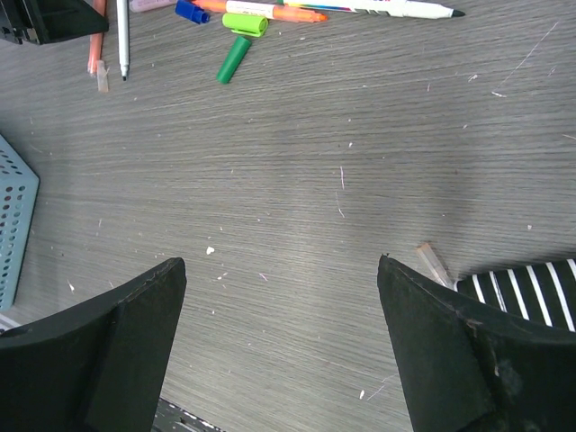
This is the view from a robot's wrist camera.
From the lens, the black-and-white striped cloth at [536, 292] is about 19.5cm away.
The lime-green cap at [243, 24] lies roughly 22.3cm from the fingertips.
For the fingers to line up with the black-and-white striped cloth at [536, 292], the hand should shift 14.4cm right.
